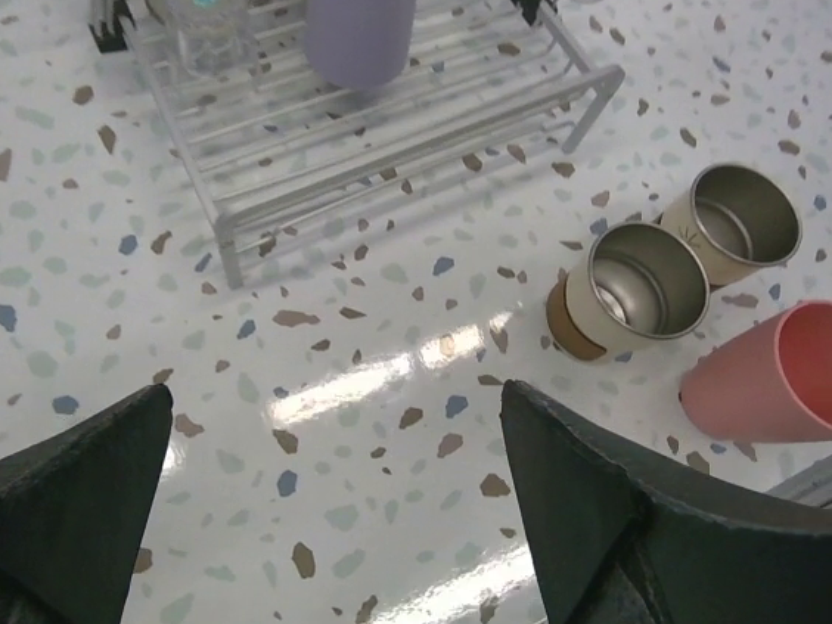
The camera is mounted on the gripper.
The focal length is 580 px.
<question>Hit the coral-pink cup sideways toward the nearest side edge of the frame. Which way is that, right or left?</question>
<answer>right</answer>
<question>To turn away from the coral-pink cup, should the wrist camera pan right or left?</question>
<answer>left</answer>
